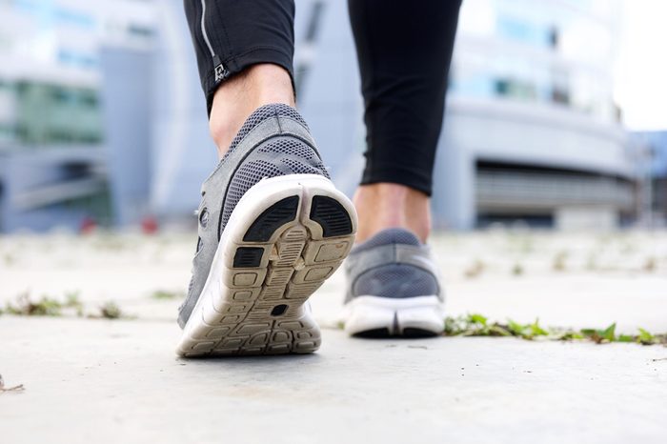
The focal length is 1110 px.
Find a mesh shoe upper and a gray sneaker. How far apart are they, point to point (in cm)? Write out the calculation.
Mesh shoe upper: pixel (243, 171), depth ≈ 84.8 cm
Gray sneaker: pixel (265, 243), depth ≈ 80.2 cm
Gap in the image plane ≈ 5.8 cm
Depth gap = 84.8 - 80.2 = 4.6 cm
Straight-line distance = sqrt(gap in the image plane^2 + depth gap^2) = sqrt(5.8^2 + 4.6^2) = 7.4 cm
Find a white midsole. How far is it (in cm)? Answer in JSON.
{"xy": [238, 232], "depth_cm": 79.7}
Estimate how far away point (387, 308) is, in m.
1.04
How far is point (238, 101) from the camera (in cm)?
90.0
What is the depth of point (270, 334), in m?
0.89
